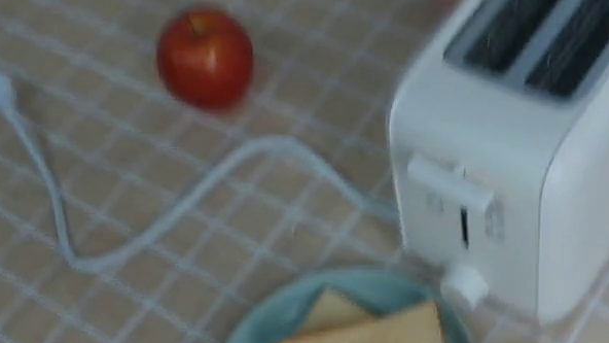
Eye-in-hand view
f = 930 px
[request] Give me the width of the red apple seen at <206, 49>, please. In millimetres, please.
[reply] 78 mm
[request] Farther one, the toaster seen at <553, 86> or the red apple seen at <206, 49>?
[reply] the red apple
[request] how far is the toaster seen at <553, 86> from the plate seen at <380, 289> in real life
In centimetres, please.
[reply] 19.8 cm
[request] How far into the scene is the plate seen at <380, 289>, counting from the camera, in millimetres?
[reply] 657 mm
